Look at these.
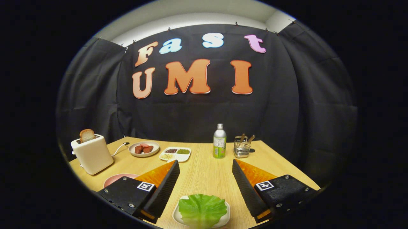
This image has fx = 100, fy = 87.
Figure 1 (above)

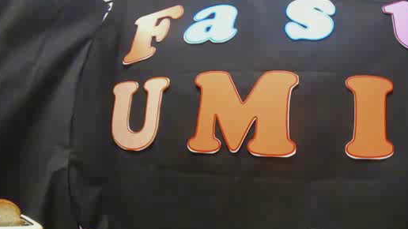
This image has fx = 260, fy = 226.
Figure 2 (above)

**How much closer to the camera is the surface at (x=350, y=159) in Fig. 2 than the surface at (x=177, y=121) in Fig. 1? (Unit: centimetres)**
13.3 centimetres

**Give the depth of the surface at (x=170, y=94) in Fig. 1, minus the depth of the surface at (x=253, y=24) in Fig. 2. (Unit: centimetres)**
-18.6 centimetres

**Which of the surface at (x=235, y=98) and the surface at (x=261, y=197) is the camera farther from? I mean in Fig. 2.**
the surface at (x=235, y=98)

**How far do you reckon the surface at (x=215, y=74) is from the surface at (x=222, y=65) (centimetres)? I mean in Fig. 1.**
10.3 centimetres

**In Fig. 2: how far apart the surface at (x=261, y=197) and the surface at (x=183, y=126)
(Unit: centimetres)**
39.2 centimetres

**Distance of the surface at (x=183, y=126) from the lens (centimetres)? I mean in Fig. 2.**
93.6 centimetres

